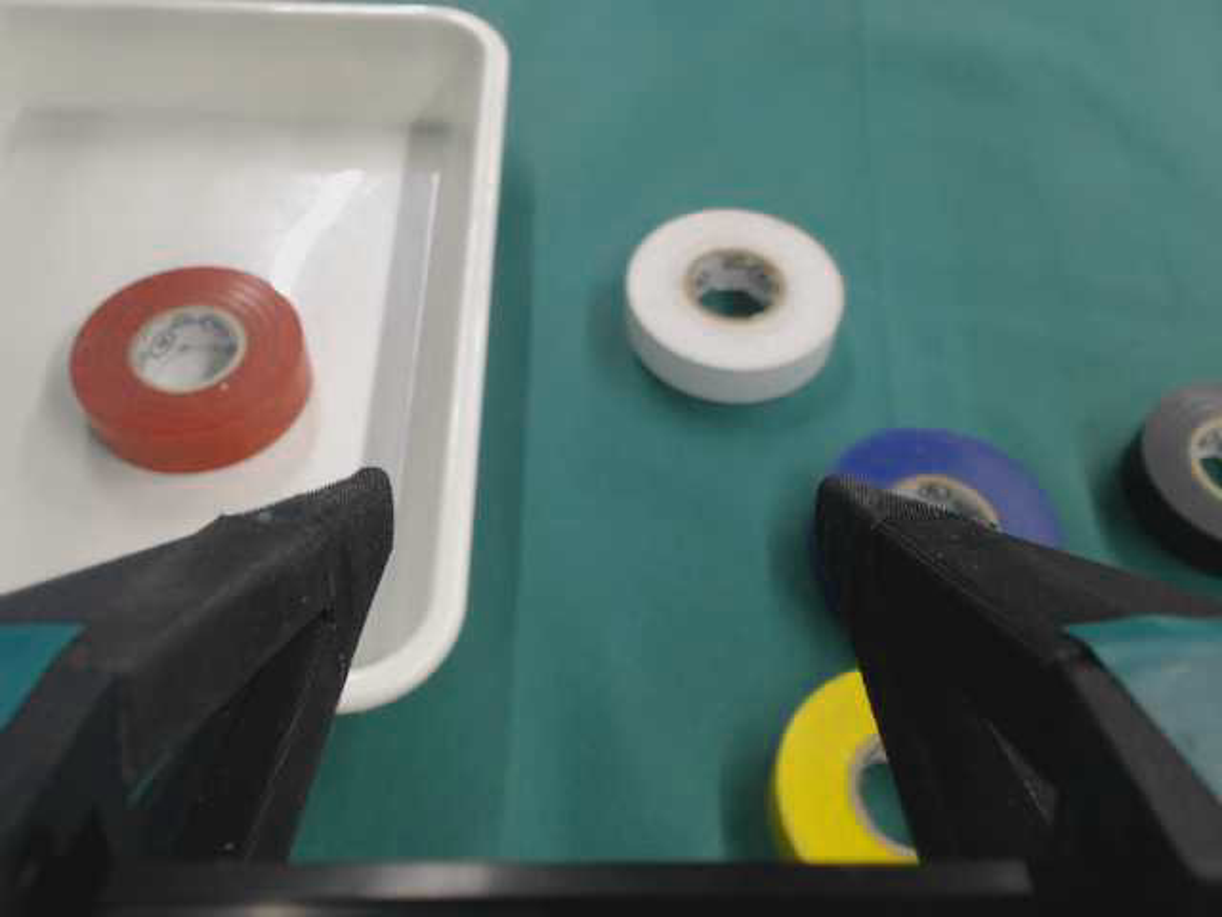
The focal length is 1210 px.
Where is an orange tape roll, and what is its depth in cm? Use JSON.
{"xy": [188, 362], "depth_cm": 41.3}
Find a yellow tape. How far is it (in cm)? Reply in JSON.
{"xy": [829, 744], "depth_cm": 32.7}
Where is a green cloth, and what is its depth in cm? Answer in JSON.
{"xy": [1003, 170], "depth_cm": 49.3}
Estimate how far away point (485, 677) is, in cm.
35.4
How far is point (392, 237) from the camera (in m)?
0.455
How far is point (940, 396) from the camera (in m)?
0.423
